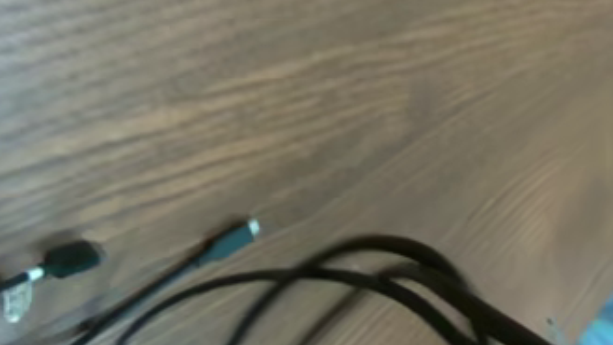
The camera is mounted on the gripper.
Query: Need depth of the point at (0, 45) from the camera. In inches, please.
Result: 9.7
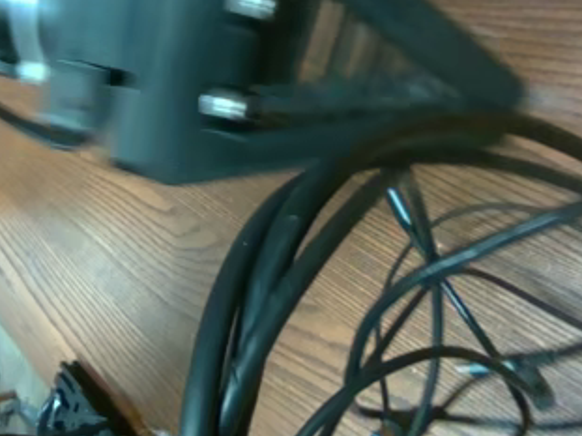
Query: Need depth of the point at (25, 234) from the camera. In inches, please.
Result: 28.1
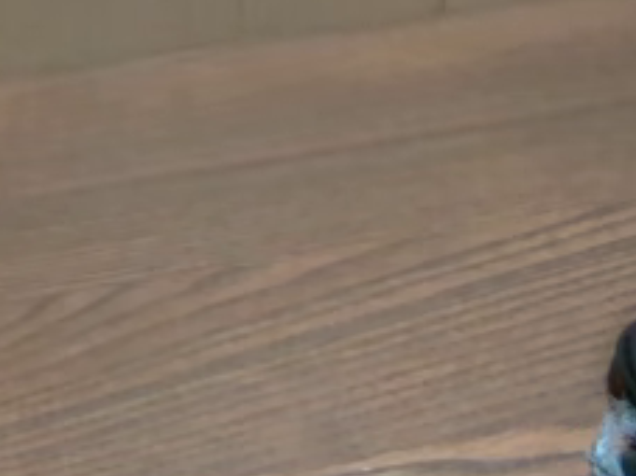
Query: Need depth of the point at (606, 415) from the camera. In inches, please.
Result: 13.6
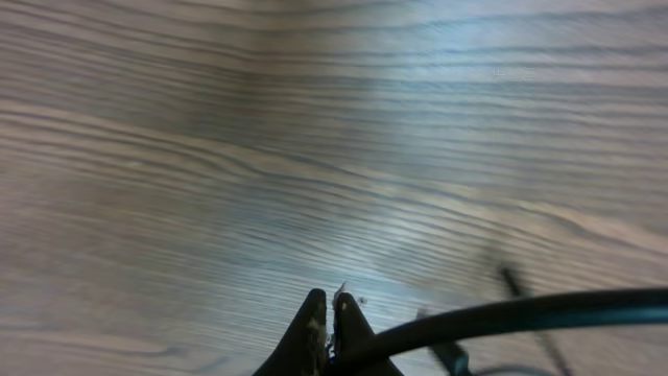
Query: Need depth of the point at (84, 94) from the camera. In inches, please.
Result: 7.4
